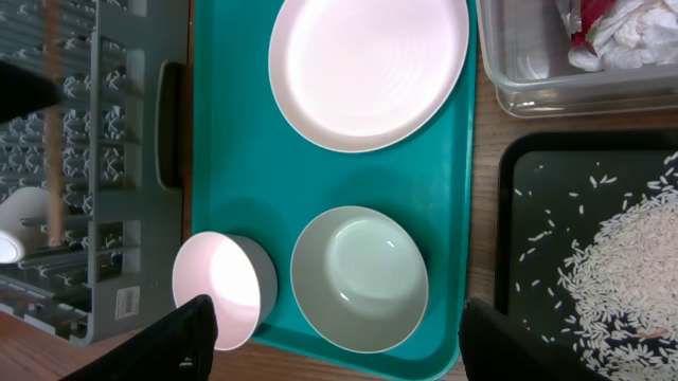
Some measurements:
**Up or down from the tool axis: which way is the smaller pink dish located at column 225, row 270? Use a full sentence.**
To aim directly at the smaller pink dish located at column 225, row 270, the end effector must shift, in its own frame, down.

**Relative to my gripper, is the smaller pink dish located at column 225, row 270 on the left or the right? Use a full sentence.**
For alignment with the smaller pink dish, the direction of travel is left.

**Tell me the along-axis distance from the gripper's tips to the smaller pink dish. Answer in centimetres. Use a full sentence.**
Only counting the approach direction, the smaller pink dish is forward of the fingertip plane by 24.1 centimetres.

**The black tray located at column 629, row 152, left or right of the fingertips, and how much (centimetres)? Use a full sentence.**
Measured sideways from the fingers, the position of the black tray is 20.3 centimetres right.

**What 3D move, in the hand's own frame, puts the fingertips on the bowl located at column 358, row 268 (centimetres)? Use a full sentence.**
The hand-frame displacement from the fingertips to the bowl located at column 358, row 268 is 2.0 centimetres right, 12.9 centimetres down and 18.9 centimetres forward.

